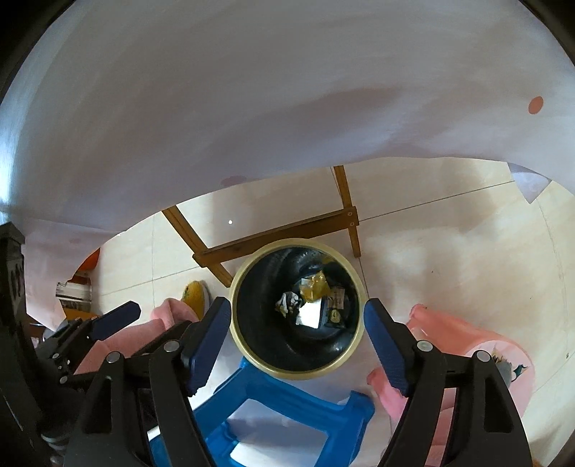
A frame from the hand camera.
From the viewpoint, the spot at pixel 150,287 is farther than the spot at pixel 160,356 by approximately 0.720 m.
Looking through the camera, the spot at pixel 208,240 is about 0.784 m away.
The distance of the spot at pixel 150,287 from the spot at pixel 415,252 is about 1.009 m.
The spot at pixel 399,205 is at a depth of 0.618 m.
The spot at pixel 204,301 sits 0.652 m from the camera.
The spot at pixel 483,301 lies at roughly 0.487 m from the camera.
